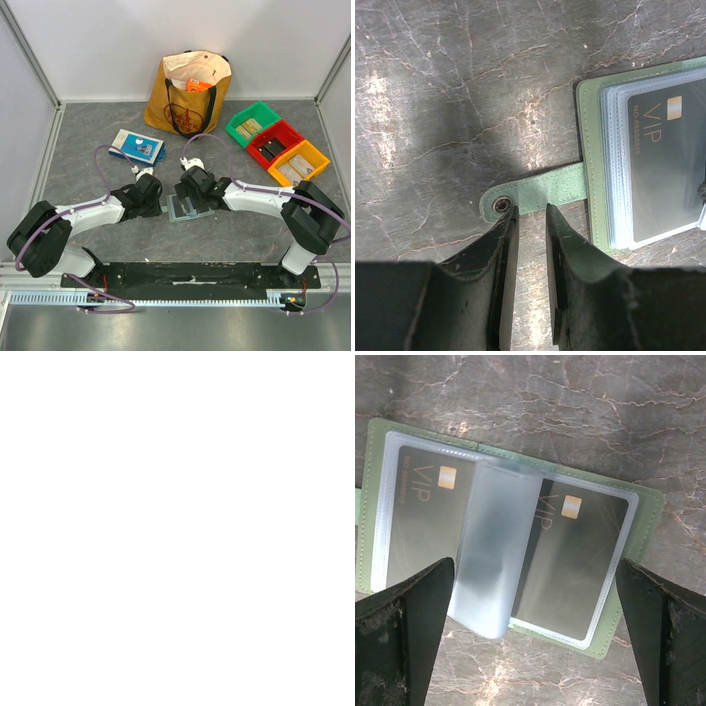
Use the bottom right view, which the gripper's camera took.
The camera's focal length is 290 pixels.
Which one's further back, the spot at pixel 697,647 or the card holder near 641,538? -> The card holder near 641,538.
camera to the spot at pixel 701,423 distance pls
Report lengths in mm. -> Approx. 149 millimetres.
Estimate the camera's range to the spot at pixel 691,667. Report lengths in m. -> Approx. 0.078 metres.
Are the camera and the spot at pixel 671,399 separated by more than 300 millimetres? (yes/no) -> No.
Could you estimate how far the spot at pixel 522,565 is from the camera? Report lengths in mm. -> Approx. 175 millimetres.
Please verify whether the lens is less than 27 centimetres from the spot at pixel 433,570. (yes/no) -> Yes.
